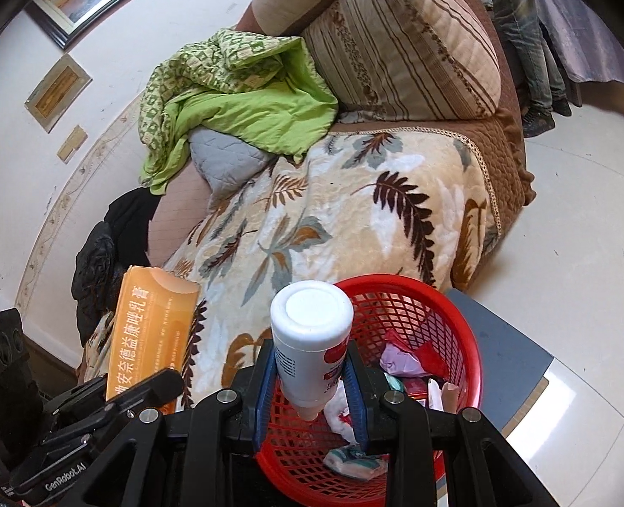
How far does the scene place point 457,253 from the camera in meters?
0.34

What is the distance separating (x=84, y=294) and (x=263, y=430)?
1.16m

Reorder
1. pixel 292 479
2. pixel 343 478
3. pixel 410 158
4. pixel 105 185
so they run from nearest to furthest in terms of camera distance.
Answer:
pixel 292 479 < pixel 343 478 < pixel 410 158 < pixel 105 185

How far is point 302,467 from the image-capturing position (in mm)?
178

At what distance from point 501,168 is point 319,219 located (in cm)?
32.1

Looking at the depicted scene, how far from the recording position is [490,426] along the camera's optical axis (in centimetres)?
5.3

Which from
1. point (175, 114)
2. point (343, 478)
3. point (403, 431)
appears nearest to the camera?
point (403, 431)

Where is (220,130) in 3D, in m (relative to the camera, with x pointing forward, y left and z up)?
(0.728, 0.283, 0.393)

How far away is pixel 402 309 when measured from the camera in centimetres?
24.0

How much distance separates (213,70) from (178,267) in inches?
26.20

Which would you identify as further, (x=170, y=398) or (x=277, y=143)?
(x=277, y=143)

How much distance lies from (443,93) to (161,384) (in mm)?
484

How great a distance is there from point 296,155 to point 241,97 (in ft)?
0.96

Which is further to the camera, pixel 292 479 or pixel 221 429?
pixel 292 479

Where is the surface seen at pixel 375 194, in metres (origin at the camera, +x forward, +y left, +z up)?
(0.341, -0.085, 0.080)

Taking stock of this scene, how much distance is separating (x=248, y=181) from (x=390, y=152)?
0.47m

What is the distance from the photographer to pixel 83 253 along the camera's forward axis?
78.5 centimetres

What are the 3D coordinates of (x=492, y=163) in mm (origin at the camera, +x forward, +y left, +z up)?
(327, -285, 151)

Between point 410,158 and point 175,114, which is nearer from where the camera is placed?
point 410,158

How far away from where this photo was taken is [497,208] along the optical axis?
35.4cm

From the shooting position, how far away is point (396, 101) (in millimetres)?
428

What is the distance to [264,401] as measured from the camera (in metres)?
0.08

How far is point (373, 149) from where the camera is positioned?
0.43 m
